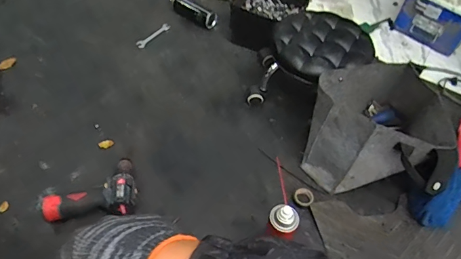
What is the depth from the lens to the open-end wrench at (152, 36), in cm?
128.3
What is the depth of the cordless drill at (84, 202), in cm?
92.0
